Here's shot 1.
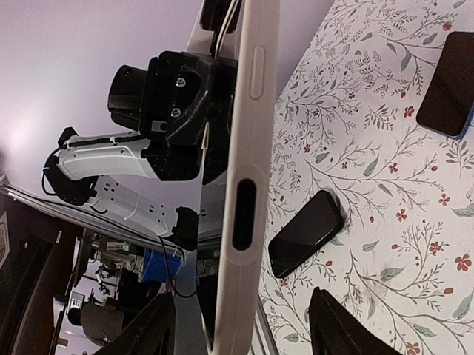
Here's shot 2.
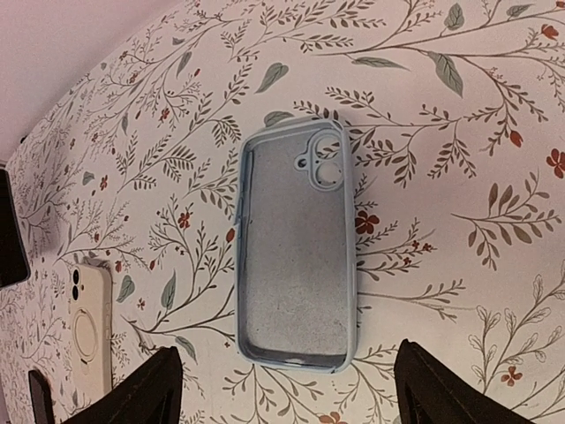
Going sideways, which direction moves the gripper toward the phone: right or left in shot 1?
right
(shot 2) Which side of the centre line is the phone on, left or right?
left
